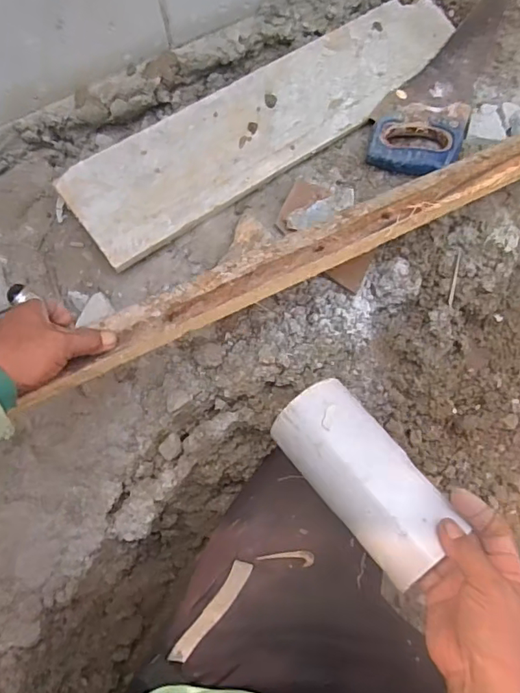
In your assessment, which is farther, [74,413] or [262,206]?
[262,206]

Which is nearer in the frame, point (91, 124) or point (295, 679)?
point (295, 679)

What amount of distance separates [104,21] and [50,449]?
56.5 cm

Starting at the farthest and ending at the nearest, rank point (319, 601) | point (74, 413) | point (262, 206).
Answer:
point (262, 206), point (74, 413), point (319, 601)

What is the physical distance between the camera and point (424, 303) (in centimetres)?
73.6

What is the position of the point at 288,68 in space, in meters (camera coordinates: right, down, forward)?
(0.044, -0.430, 0.782)

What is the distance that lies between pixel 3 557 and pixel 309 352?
0.427 m

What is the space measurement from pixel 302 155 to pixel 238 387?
35.4cm

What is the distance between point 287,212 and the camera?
0.705m

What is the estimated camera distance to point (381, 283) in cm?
69.6

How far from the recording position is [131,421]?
2.120 ft

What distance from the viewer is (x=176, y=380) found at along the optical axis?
0.654m

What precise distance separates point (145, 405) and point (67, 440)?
0.106 meters

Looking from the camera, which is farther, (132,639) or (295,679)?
(132,639)

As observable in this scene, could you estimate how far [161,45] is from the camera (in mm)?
753

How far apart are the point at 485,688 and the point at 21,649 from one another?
486 millimetres

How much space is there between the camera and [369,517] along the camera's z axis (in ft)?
1.558

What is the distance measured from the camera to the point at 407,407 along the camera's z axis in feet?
2.471

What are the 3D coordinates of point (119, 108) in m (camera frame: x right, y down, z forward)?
(-0.206, -0.350, 0.746)

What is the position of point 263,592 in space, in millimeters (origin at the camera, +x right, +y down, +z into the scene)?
(3, 243, 517)

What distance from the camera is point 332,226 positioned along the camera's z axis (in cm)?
59.0

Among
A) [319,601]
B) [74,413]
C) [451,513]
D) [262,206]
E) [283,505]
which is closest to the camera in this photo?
[451,513]

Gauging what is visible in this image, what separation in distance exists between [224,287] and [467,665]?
0.390 meters
